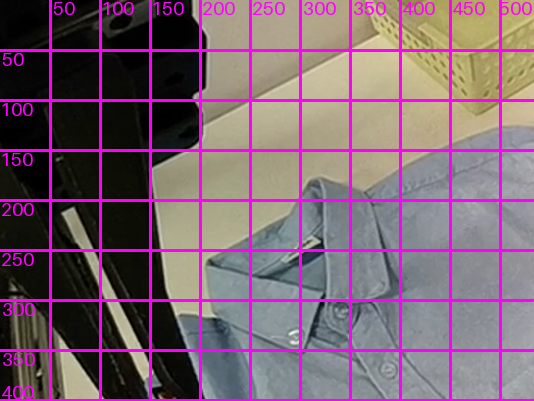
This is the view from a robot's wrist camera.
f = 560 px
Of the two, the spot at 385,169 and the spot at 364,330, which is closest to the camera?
The spot at 364,330
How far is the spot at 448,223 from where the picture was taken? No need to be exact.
434 millimetres
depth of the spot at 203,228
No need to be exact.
522 millimetres
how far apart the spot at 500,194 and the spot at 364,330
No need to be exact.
158 millimetres
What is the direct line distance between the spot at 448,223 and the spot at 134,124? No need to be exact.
366 millimetres
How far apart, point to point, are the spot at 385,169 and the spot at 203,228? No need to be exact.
176 millimetres
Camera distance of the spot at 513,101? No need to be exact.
495 millimetres
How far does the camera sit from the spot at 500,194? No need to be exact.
432 millimetres
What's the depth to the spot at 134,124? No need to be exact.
114 millimetres
